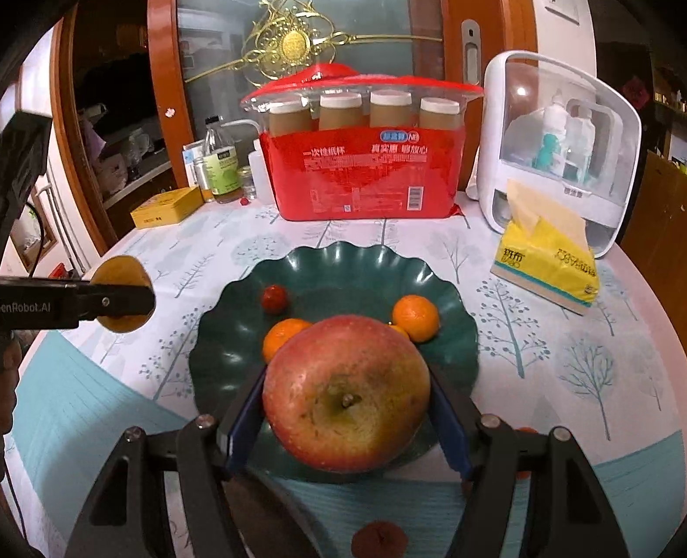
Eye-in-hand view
Q1. Which is nearer to the camera, would you say: the tangerines @ <416, 318> or the apple @ <346, 394>? Tell me briefly.
A1. The apple, I think.

Q2. Which one is more distant from the lens: the green plate @ <241, 346> or pixel <400, 101>? Tell me briefly.
A2. Pixel <400, 101>, it's more distant.

Q3. Let me check the distance from the apple @ <346, 394> to the green plate @ <241, 346>. No need to be exact. Tell me briefly.
A3. ~169 mm

Q4. How far does pixel <558, 177> lie from the point of view of this shot? No need to be exact. Tell me briefly.
A4. About 250 mm.

Q5. Is pixel <371, 347> further back in the scene than pixel <368, 69>? Write 1 for yes and 0 for no.
A5. 0

Q6. distance from camera to pixel <208, 118>? No need to be exact. Tell me briefly.
A6. Close to 426 mm.

